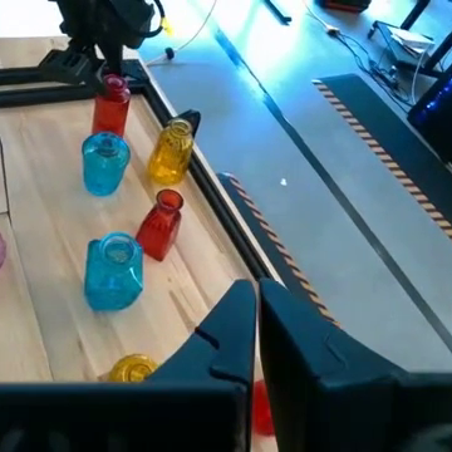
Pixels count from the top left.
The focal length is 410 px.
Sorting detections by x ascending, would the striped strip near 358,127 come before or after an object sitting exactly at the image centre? after
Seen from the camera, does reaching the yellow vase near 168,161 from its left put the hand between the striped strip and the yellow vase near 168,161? no
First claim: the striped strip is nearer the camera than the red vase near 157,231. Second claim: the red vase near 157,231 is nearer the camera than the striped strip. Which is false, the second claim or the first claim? the first claim
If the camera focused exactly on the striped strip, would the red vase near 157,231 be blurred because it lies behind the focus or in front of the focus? in front of the focus
